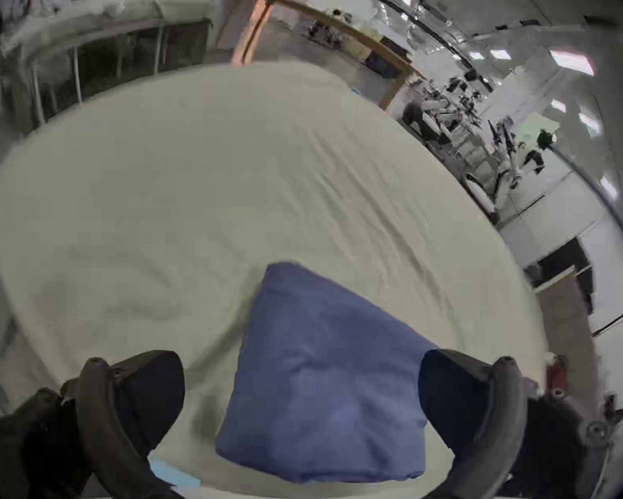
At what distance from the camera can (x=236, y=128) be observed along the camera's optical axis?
326 millimetres

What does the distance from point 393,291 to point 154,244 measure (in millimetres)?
323

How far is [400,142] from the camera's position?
2.445 feet

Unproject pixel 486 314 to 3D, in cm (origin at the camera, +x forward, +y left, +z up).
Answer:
(44.9, -45.7, -17.1)

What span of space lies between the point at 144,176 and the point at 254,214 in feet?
0.52

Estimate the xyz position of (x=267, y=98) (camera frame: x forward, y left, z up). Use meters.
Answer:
(0.433, 0.100, 0.353)

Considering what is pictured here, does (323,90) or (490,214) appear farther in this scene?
(490,214)

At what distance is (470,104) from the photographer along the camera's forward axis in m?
2.42

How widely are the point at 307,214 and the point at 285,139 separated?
17.1 cm

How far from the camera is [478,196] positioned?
6.817ft

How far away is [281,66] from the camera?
637 mm

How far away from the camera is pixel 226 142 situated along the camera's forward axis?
0.30m

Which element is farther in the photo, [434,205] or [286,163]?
[434,205]

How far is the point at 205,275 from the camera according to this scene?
0.23 metres

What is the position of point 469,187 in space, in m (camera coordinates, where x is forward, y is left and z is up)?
(2.139, -1.873, 0.720)

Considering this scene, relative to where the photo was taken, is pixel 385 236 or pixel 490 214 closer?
pixel 385 236

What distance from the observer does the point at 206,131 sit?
0.957 feet

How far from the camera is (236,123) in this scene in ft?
1.10

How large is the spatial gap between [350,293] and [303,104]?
1.618ft

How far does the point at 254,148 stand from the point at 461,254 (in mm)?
569

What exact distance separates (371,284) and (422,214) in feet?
1.02

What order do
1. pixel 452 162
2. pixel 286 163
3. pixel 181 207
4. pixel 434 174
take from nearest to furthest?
pixel 181 207 < pixel 286 163 < pixel 434 174 < pixel 452 162

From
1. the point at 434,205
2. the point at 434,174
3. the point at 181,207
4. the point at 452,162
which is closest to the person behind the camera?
the point at 181,207
